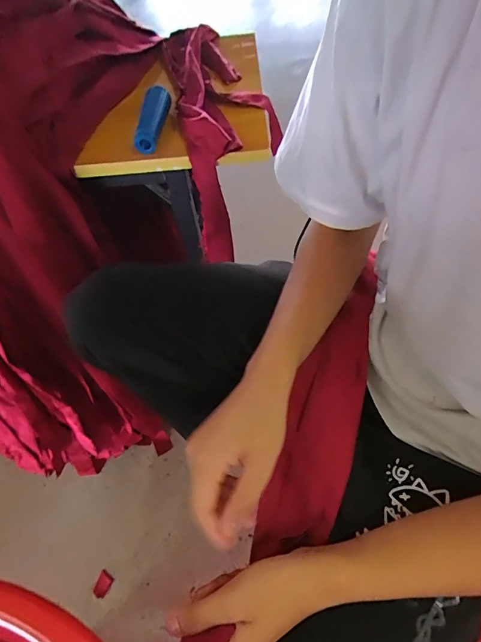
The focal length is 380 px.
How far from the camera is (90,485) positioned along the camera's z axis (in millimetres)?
957

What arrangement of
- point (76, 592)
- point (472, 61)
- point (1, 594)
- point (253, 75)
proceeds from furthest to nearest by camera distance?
point (76, 592) > point (253, 75) > point (1, 594) > point (472, 61)

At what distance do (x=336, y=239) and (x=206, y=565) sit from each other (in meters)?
0.738

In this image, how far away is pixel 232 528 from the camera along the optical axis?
0.310m

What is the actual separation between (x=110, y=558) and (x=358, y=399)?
761mm

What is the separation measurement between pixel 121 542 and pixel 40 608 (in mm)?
654

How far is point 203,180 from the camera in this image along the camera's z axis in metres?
0.525

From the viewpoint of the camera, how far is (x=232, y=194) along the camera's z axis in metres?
0.558

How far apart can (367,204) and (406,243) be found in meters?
0.059

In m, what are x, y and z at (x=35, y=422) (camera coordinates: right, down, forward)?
(-0.361, 0.179, 0.668)

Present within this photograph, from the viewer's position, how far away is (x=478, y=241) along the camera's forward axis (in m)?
0.272

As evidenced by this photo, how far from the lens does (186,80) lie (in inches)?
23.21

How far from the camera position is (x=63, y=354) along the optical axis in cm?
64.2

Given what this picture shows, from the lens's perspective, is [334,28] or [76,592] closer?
[334,28]

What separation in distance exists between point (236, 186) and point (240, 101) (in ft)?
0.443

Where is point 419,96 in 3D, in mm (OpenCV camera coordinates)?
(116, -146, 247)

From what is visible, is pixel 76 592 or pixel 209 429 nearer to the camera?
pixel 209 429

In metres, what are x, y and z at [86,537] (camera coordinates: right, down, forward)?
(-0.357, 0.504, 0.882)

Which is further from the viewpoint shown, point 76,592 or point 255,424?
point 76,592

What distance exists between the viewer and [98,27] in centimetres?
64.6

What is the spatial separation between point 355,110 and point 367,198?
8.9 centimetres

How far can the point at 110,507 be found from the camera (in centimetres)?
92.1

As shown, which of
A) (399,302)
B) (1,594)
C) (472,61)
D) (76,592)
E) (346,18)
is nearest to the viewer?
(472,61)
